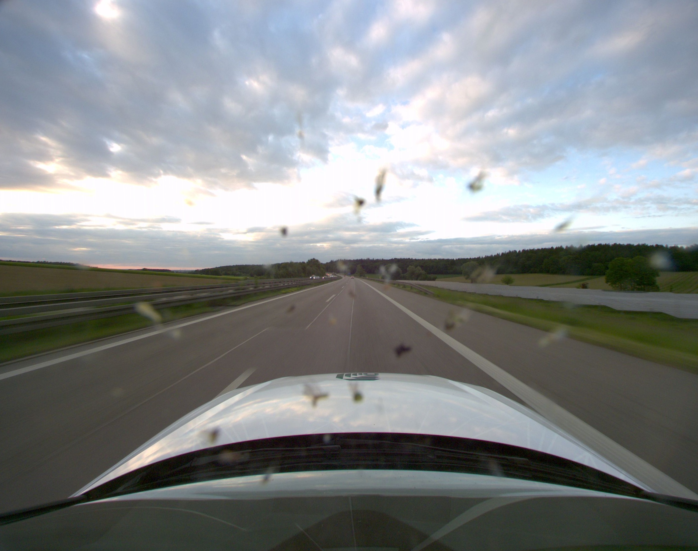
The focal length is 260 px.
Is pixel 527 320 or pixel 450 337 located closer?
pixel 450 337

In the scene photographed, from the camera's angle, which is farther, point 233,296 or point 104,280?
point 104,280

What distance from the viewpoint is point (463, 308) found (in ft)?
37.8

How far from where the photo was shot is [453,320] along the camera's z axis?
8447 millimetres

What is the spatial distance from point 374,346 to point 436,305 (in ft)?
26.5

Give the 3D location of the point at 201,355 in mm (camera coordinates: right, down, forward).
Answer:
(-3028, 1586, 5170)

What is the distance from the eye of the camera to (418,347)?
5.47 metres

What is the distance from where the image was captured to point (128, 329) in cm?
777

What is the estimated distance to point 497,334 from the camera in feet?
21.1

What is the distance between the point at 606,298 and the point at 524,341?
6839 cm

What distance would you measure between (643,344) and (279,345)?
24.5ft

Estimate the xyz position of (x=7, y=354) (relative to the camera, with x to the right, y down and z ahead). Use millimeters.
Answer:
(-6870, 1580, 5188)

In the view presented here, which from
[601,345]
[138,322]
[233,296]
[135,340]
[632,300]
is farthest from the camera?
[632,300]

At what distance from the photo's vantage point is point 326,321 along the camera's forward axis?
8.63 metres

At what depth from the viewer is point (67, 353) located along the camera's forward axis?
17.6 feet

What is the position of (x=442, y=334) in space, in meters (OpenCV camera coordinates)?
(2.22, 1.50, 6.53)

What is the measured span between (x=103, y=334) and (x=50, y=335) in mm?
1113

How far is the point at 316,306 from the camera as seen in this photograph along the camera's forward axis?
43.8 feet

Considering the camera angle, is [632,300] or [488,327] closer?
[488,327]

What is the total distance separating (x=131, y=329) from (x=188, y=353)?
13.6 feet

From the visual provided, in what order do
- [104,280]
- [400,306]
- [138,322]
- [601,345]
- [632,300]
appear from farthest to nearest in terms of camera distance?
[104,280] → [632,300] → [400,306] → [138,322] → [601,345]

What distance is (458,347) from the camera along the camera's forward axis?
5375 mm

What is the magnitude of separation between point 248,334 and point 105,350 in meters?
2.82
